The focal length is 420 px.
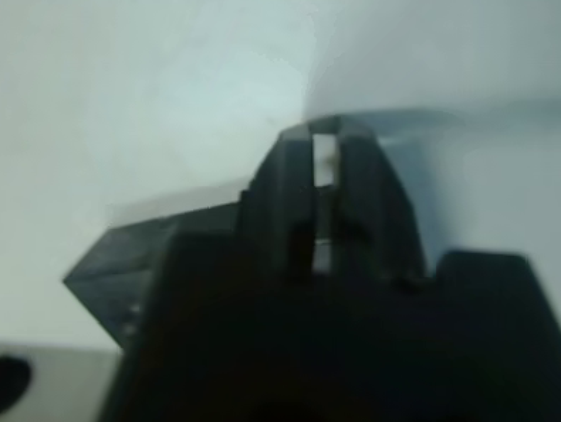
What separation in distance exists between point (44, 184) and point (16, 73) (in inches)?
1.75

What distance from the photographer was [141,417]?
43 mm

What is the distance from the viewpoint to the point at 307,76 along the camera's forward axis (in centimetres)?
11.1

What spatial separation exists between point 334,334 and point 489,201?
0.293ft

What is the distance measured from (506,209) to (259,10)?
0.089 meters

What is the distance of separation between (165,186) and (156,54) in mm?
48

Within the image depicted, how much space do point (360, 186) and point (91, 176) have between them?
115 millimetres

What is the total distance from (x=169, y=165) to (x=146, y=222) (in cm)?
3.0

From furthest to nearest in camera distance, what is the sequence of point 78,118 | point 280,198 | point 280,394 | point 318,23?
point 78,118
point 318,23
point 280,198
point 280,394

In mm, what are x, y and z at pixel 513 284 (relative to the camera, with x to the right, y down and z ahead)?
(30, 10, 53)

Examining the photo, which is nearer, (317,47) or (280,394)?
(280,394)

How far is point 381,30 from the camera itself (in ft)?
0.322

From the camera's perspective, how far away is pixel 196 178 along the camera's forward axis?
0.146m

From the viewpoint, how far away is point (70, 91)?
0.450ft

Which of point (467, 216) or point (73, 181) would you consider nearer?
point (467, 216)

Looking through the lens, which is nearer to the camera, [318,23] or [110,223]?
[318,23]

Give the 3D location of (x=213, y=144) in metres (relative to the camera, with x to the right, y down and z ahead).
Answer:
(-0.021, -0.021, 0.135)

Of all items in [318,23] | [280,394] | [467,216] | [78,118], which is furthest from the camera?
[78,118]

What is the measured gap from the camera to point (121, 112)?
0.449ft

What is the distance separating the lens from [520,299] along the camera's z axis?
52 millimetres

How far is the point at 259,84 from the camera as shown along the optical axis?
0.386 feet

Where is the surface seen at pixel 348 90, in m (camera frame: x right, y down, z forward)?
(0.018, -0.033, 0.110)

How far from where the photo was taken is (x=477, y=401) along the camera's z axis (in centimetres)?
4.3
